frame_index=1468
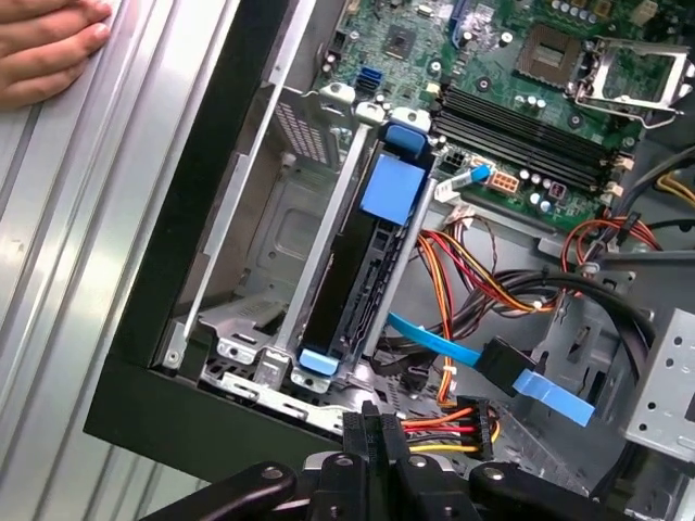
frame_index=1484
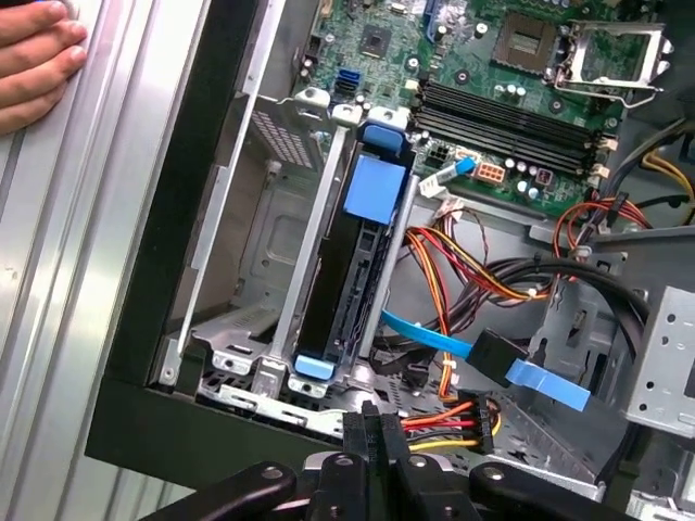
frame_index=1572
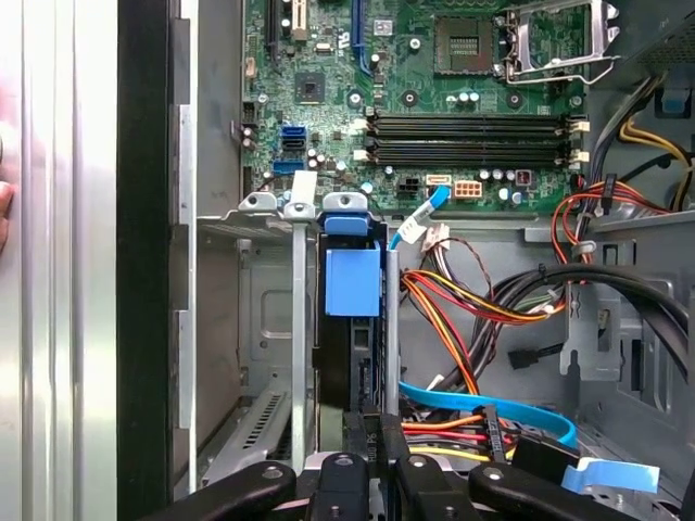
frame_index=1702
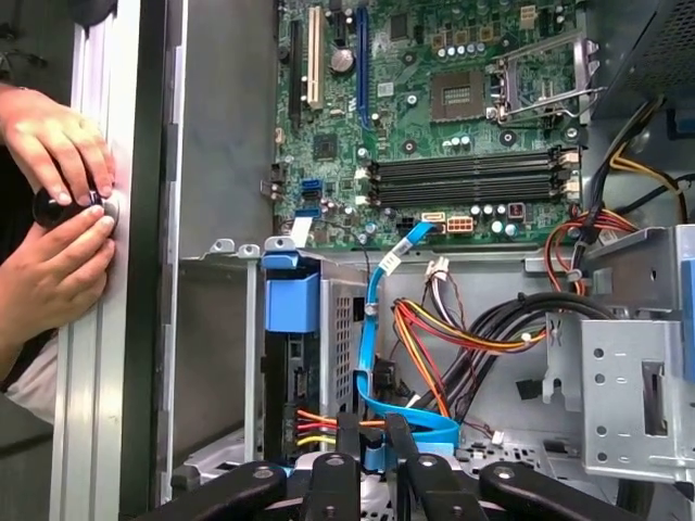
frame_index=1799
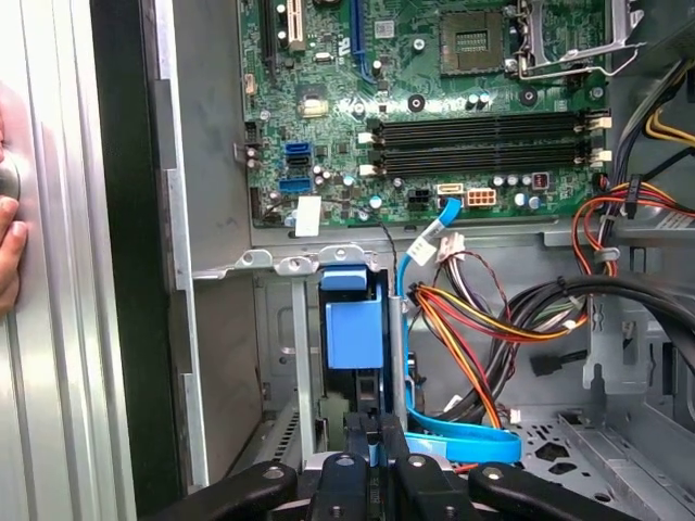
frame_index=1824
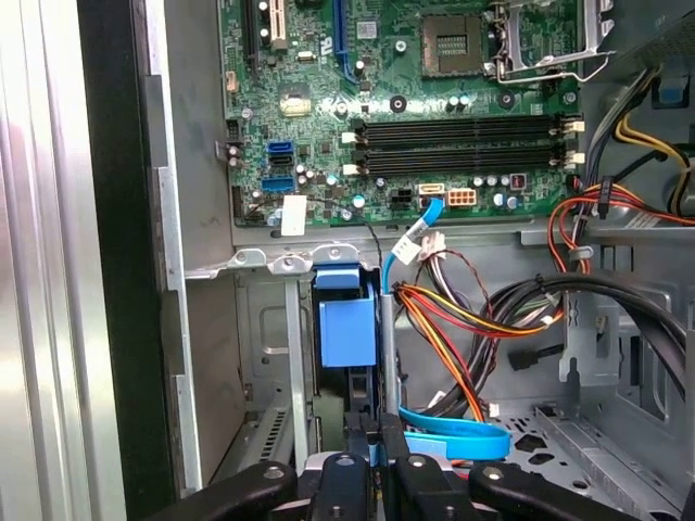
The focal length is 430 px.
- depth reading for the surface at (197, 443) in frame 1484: 0.177 m
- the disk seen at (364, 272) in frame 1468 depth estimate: 0.194 m
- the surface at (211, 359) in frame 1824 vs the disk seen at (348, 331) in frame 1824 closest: the disk seen at (348, 331) in frame 1824
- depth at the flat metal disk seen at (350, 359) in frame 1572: 0.174 m
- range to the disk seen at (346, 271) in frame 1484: 0.195 m
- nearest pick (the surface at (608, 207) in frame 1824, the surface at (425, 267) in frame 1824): the surface at (608, 207) in frame 1824
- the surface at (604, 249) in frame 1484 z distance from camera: 0.298 m
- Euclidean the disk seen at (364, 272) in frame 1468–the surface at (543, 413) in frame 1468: 0.212 m
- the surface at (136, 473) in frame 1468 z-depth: 0.356 m
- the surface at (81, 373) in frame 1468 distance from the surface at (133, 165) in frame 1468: 0.179 m
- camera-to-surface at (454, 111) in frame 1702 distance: 0.336 m
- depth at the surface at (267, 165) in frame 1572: 0.309 m
